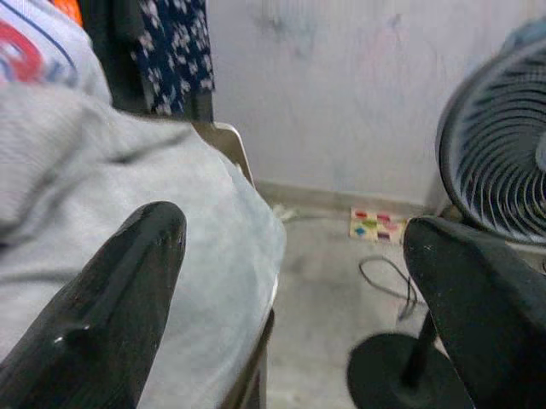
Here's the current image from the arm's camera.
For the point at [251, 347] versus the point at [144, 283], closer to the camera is the point at [144, 283].
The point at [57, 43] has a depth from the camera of 270 mm.
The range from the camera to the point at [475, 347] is 70 mm.
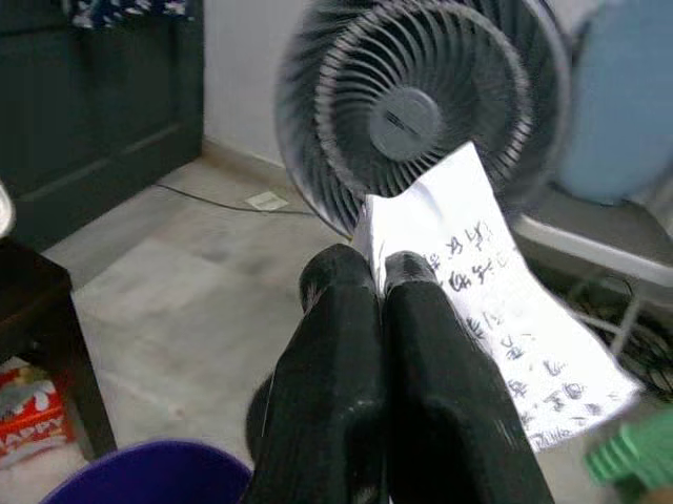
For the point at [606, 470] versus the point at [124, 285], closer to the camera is the point at [606, 470].
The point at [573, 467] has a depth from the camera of 837 mm.
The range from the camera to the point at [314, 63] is 382 mm.
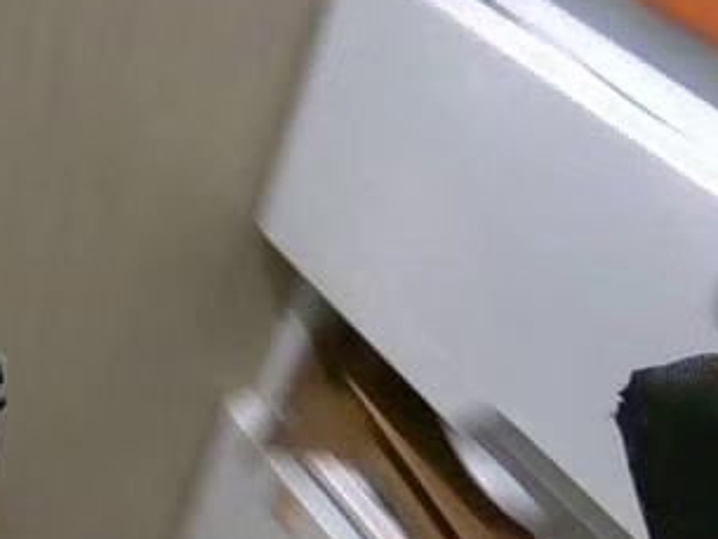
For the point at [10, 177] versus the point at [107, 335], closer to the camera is the point at [10, 177].
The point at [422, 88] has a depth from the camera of 354 mm.
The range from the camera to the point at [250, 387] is 515 mm.
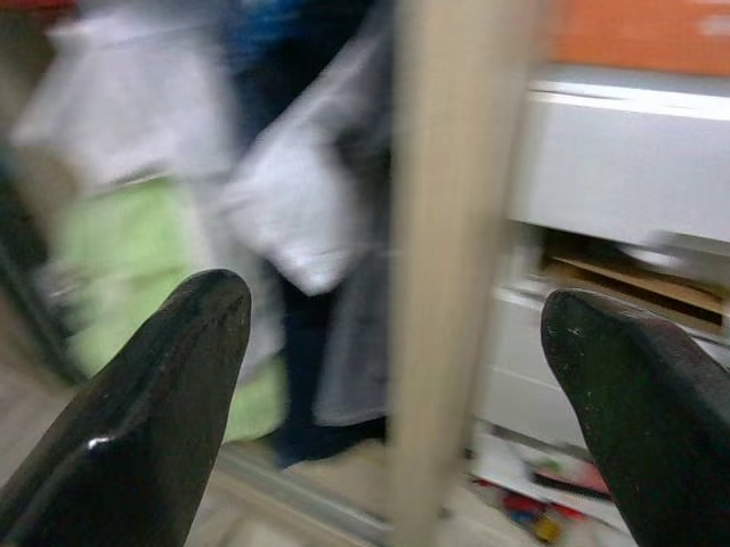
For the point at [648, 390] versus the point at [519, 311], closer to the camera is the point at [648, 390].
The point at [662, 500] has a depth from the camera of 66 mm.
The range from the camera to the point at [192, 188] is 492 mm.
